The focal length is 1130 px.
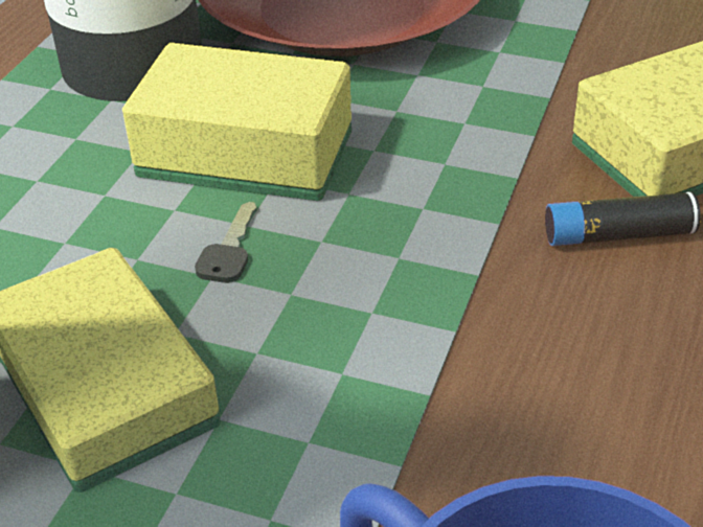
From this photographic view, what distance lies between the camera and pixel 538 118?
0.566m

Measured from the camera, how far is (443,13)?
24.59 inches

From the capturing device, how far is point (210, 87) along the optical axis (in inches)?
20.57

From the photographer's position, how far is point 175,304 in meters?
0.471

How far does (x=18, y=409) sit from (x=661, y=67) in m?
0.328

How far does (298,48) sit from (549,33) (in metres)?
0.142

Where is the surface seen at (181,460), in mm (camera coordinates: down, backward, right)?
(71, -410, -61)

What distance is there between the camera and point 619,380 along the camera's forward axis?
435 mm

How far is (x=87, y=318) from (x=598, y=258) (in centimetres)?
21.7

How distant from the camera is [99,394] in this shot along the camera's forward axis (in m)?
0.398

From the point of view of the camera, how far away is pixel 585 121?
21.01 inches

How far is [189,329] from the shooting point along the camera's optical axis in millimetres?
460

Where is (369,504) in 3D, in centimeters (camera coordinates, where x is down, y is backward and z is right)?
(6.7, -31.3, 0.5)

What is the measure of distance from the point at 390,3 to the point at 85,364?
32.6 centimetres

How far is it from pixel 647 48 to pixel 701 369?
0.242 meters

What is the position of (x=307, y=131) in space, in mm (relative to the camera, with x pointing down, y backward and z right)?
(-58, -496, -19)

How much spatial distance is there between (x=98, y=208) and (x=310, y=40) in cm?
16.8

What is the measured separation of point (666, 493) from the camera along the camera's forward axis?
39.4cm
